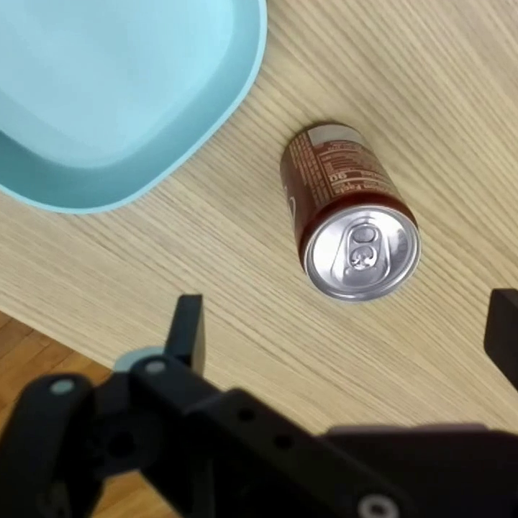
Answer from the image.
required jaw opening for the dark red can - 5.3 cm
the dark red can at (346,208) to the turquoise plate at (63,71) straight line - 17.2 cm
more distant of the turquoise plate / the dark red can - The turquoise plate
